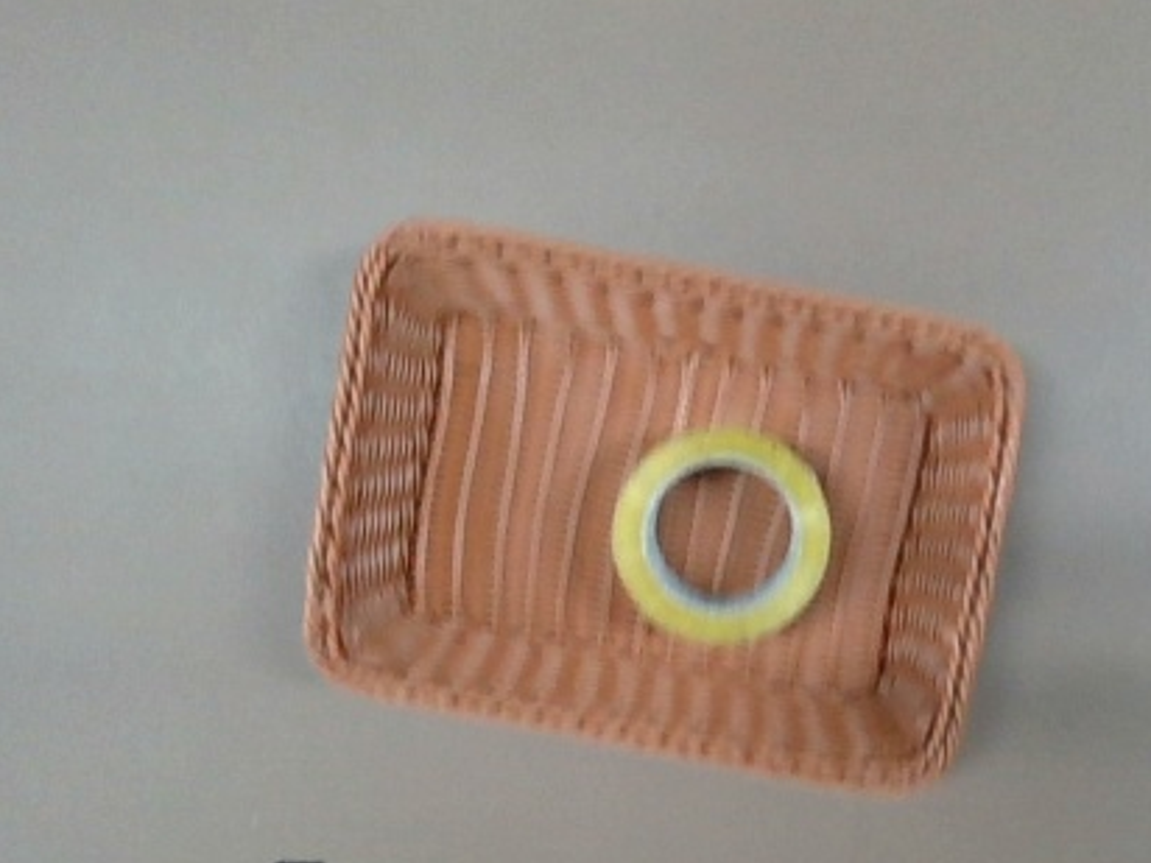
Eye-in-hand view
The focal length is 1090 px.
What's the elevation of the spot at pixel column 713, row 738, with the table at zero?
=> 0.04 m
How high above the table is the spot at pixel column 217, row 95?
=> 0.00 m
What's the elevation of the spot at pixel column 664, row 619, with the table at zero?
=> 0.02 m
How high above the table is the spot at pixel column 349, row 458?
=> 0.05 m
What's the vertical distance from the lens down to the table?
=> 0.61 m
